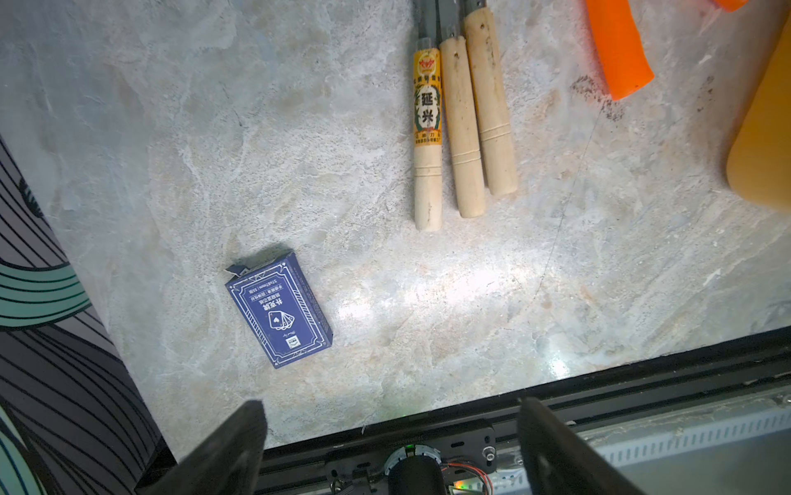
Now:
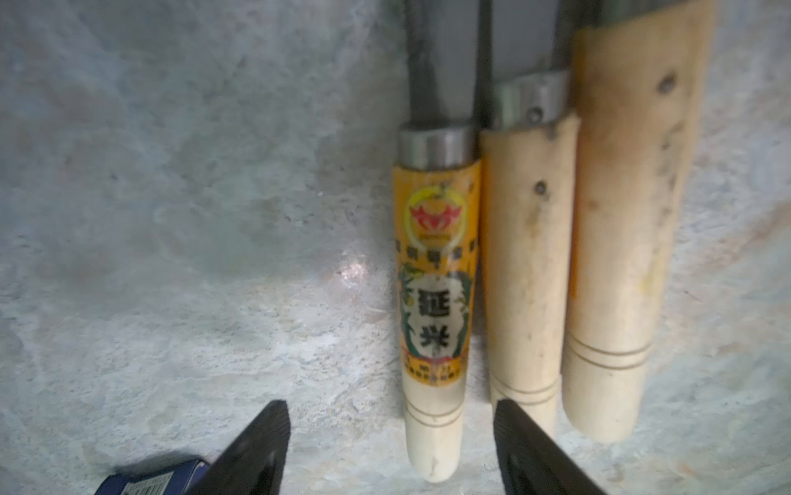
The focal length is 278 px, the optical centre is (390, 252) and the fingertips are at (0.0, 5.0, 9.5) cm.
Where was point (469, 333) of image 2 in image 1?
[440, 120]
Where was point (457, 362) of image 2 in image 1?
[437, 133]
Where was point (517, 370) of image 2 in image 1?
[459, 140]
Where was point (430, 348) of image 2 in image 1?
[426, 122]
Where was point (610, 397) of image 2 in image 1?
[499, 154]
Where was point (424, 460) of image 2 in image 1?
[423, 207]
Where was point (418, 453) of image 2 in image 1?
[421, 204]
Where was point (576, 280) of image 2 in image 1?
[476, 98]
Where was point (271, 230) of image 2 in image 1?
[366, 88]
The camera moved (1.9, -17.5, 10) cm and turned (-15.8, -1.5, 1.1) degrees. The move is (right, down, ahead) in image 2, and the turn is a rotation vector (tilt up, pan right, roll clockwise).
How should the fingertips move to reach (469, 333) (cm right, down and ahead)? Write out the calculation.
In image 1: (440, 120)
Lens distortion: small, but non-square pixels can throw off triangulation
Depth ≈ 8.2 cm
Right of the camera ≈ 2.3 cm
Down from the camera ≈ 2.2 cm
From the fingertips = (right, down, depth) - fingertips = (2.3, 2.2, 8.2) - (0.0, 5.0, 9.5) = (2.3, -2.8, -1.3) cm
Between the fingers? no
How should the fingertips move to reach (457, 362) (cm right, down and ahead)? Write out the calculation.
In image 1: (437, 133)
Lens distortion: small, but non-square pixels can throw off triangulation
Depth ≈ 8.4 cm
Right of the camera ≈ 2.0 cm
Down from the camera ≈ 3.1 cm
From the fingertips = (right, down, depth) - fingertips = (2.0, 3.1, 8.4) - (0.0, 5.0, 9.5) = (2.0, -1.9, -1.1) cm
Between the fingers? no
